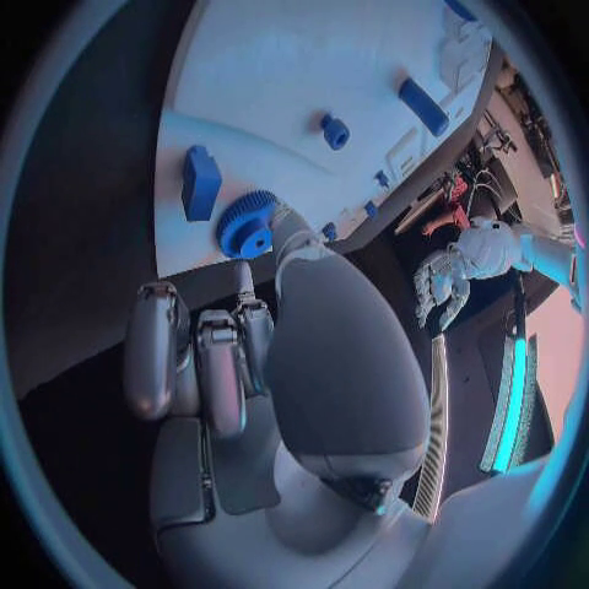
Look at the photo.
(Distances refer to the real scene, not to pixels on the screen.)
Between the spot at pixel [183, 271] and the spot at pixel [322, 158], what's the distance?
0.142 m
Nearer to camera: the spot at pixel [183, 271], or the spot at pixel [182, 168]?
the spot at pixel [182, 168]
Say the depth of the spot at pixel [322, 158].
0.103 m
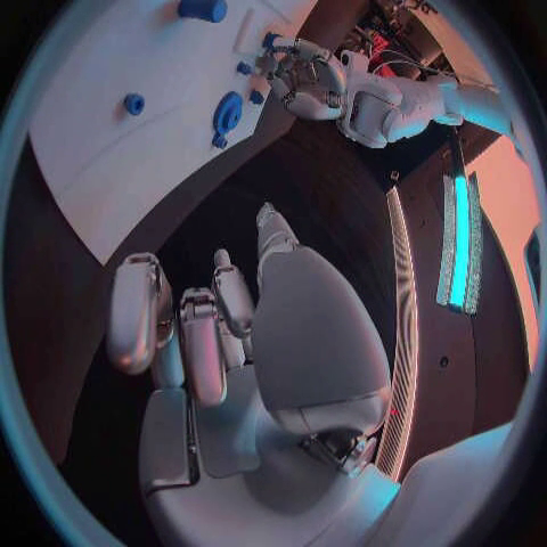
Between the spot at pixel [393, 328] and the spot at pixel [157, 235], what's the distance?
1.611 m
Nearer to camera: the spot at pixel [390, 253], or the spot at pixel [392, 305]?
the spot at pixel [392, 305]
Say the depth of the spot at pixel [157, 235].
0.237 m
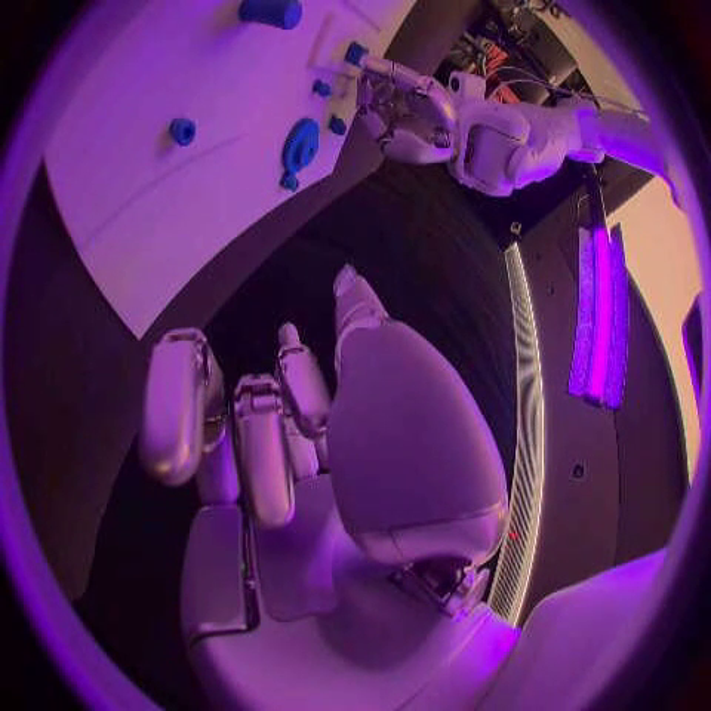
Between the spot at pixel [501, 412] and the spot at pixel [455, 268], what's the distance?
0.811 m
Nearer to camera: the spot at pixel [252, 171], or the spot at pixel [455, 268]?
the spot at pixel [252, 171]
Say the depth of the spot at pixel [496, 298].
1.421 m
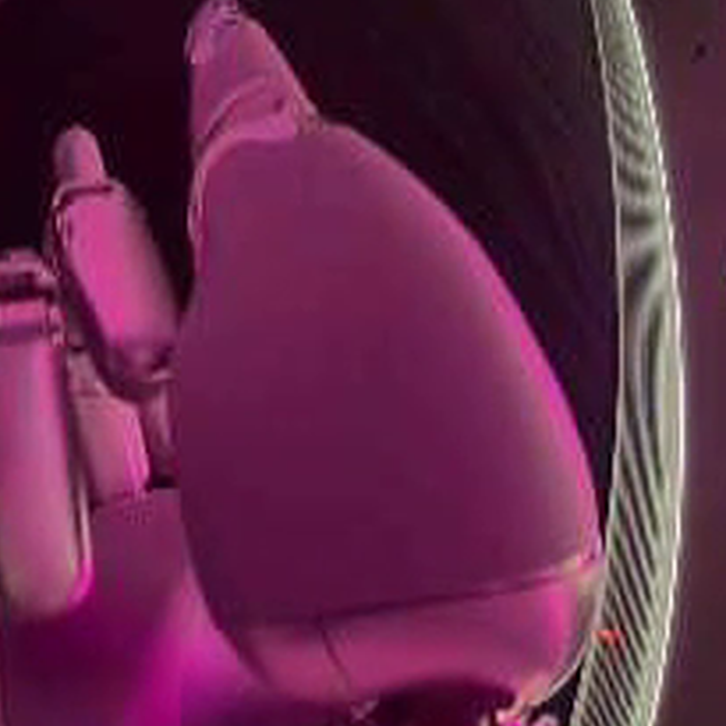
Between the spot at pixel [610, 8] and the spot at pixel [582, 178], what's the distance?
1.103 m
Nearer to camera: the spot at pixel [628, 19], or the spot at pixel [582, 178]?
the spot at pixel [582, 178]
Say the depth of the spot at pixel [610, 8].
1.933 m
